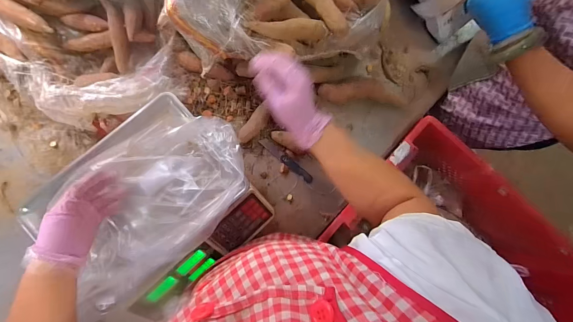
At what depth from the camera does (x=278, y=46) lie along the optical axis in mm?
542

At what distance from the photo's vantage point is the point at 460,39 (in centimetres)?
78.0

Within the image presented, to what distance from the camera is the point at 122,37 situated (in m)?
0.57

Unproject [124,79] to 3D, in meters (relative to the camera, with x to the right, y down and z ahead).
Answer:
(-0.312, -0.157, 0.550)

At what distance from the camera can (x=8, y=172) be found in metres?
0.59

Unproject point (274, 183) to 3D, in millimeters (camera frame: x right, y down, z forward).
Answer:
(-28, 52, 657)

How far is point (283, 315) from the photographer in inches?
9.77

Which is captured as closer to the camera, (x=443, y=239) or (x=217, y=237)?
(x=443, y=239)

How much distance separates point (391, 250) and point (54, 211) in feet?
1.45

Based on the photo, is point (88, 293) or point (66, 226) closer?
point (66, 226)

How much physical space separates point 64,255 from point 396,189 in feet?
1.58

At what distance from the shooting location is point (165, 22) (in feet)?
1.69

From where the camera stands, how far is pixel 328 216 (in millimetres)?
655

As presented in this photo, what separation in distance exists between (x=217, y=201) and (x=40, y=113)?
1.506ft

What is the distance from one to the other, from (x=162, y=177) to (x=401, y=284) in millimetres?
414

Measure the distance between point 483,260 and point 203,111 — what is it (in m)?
0.57

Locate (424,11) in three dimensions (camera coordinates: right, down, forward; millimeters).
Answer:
(292, -317, 604)

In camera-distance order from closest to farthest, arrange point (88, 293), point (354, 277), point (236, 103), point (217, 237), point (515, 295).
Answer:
1. point (515, 295)
2. point (354, 277)
3. point (88, 293)
4. point (217, 237)
5. point (236, 103)

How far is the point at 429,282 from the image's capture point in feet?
0.75

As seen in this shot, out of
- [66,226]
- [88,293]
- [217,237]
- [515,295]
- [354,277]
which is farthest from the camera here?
[217,237]

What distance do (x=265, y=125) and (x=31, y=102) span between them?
47.9 cm

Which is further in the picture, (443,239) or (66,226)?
(66,226)

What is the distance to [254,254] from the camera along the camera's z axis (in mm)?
324
